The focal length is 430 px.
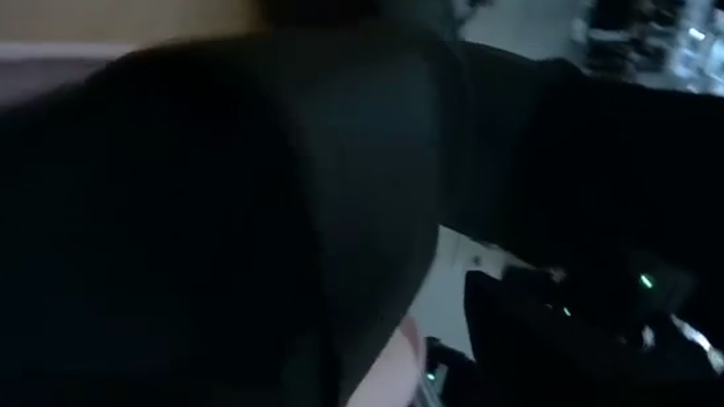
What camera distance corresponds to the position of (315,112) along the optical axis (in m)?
0.088

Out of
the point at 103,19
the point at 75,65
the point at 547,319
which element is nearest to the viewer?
the point at 547,319

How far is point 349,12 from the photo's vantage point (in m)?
0.191

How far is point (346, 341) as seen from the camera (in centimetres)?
10.0

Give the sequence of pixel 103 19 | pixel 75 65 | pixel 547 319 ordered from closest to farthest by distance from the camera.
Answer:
pixel 547 319 < pixel 75 65 < pixel 103 19

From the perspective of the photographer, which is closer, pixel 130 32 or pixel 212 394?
pixel 212 394

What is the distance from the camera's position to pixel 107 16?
6.05 inches

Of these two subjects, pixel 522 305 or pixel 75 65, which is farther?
pixel 75 65

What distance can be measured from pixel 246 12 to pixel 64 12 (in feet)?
0.272

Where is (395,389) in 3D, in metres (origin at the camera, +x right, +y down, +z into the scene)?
(0.018, 0.100, 0.227)

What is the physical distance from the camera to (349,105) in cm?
9.4

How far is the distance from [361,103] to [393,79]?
0.013 m

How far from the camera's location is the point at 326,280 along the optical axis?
3.72 inches

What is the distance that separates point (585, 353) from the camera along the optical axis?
6.3cm

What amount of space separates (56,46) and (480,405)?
0.562 meters

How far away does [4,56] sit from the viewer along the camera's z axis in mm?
122

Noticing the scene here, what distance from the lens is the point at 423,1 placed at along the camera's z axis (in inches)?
8.27

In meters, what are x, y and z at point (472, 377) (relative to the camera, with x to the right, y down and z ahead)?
(0.147, 0.232, 0.560)

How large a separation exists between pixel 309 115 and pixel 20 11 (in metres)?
0.112

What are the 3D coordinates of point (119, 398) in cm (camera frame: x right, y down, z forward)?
(-2.0, 1.6, 3.4)

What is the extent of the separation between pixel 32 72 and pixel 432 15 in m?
0.170

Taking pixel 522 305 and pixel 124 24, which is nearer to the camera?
pixel 522 305

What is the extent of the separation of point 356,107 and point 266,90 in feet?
0.068
